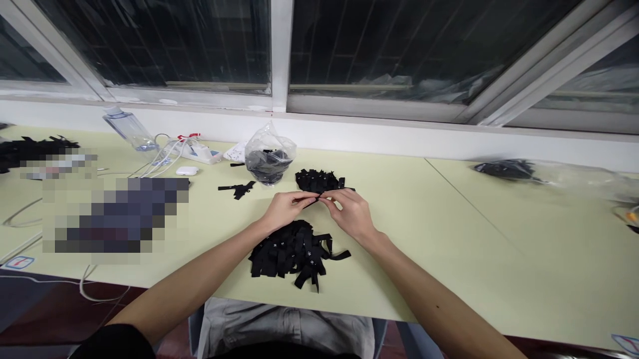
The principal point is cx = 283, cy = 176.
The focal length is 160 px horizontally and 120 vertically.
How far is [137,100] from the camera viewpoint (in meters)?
0.586

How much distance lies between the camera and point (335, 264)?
0.303 metres

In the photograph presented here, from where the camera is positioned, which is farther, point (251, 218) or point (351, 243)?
point (251, 218)

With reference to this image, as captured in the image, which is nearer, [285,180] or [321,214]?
[321,214]

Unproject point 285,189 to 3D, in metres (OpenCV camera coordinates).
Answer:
(0.005, 0.051, 0.453)

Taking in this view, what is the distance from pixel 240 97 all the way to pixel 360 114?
44.9 centimetres

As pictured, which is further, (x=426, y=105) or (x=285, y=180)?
(x=426, y=105)

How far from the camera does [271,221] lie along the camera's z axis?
0.309m

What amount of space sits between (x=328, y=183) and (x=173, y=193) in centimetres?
44.2

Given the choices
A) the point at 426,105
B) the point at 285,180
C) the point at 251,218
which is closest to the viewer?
the point at 251,218

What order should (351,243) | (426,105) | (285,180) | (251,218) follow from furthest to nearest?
(426,105) > (285,180) > (251,218) > (351,243)

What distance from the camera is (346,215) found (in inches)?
11.61

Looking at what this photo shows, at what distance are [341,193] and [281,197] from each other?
121 millimetres

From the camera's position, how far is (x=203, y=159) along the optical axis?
0.508 meters

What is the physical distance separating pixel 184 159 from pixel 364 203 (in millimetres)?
576

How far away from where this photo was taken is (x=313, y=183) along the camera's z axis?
17.88 inches

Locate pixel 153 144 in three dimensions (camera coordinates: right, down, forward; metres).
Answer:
(-0.398, -0.127, 0.477)

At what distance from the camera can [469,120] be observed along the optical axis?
1.835 feet

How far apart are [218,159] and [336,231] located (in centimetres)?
46.1

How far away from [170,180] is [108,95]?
55.4 cm

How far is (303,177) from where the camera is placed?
47.3 cm

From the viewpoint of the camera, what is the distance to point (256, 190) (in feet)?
1.456

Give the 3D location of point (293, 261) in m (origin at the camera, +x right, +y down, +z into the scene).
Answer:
(0.019, 0.217, 0.299)
